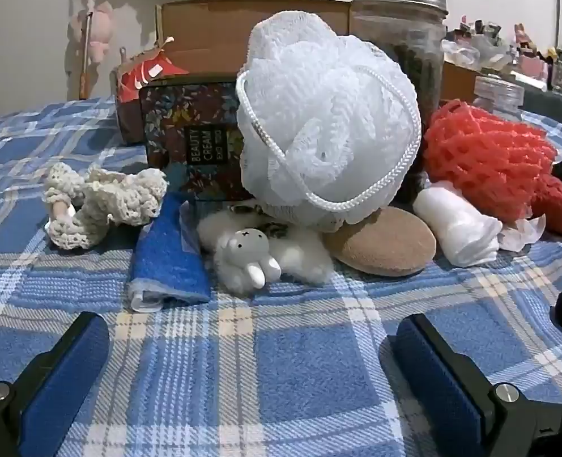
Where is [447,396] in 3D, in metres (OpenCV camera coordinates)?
(0.043, 0.042, 0.075)

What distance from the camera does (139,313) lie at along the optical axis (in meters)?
0.116

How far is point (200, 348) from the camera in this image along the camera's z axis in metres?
0.105

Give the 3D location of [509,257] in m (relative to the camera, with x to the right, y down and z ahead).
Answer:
(0.118, 0.016, 0.152)

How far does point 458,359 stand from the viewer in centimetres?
7.9

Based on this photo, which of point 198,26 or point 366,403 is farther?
point 198,26

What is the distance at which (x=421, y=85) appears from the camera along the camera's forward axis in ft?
0.553

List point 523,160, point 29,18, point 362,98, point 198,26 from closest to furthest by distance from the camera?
point 362,98
point 523,160
point 198,26
point 29,18

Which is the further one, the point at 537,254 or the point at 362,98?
the point at 537,254

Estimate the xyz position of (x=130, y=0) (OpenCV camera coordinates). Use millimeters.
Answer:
(-550, -857, 1022)

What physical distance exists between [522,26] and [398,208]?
1949mm

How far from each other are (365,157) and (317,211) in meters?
0.024

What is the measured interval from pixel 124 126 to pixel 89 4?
3.662ft

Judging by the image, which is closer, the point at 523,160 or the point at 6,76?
the point at 523,160

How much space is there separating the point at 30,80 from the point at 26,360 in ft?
4.986

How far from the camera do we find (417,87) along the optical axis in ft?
0.554

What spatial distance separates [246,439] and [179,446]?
1.8 centimetres

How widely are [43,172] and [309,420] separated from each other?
0.810 feet

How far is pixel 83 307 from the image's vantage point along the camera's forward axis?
0.115 metres

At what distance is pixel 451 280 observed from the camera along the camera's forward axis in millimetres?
138

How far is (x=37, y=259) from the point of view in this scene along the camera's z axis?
13.4 centimetres

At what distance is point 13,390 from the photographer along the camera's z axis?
5.7cm

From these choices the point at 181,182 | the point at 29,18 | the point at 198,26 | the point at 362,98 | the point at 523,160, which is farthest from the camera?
the point at 29,18
